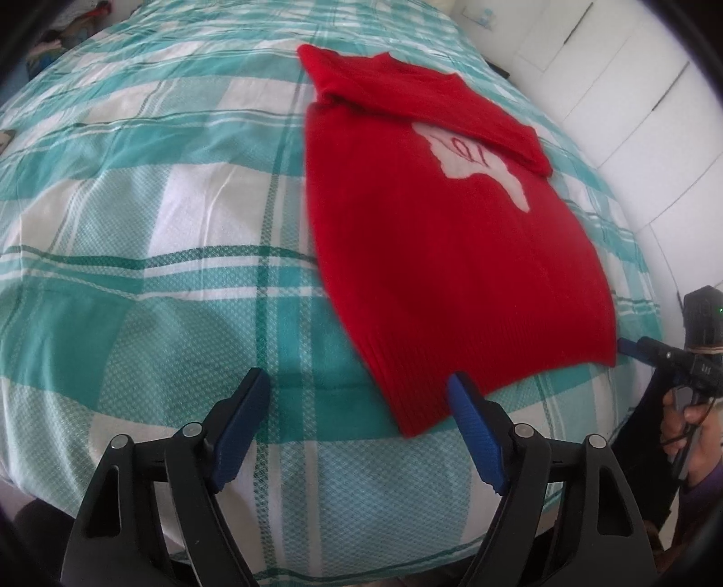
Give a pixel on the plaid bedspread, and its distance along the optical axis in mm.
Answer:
[158,252], 126 mm

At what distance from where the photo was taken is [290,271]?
0.463 feet

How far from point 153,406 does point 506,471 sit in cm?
13.3

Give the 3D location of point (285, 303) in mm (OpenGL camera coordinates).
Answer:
(-35, -2, -131)

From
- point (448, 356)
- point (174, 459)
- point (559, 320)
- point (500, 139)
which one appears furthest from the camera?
point (500, 139)

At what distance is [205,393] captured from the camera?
0.332ft

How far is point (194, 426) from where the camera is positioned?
70 millimetres

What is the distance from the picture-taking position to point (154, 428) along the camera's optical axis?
86 mm

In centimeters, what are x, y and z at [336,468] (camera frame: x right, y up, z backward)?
(-0.9, -7.3, -10.4)

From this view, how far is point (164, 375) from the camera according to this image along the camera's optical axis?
0.321ft

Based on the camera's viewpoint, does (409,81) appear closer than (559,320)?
No

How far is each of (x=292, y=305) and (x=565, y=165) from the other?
1.855ft

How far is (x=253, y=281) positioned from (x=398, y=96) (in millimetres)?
277

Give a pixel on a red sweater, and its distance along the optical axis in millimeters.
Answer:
(452, 235), 183 millimeters

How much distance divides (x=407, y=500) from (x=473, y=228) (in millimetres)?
184

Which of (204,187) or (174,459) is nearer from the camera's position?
(174,459)

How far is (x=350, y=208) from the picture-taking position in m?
0.169

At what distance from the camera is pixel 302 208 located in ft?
0.550

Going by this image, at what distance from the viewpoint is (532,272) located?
0.194 m
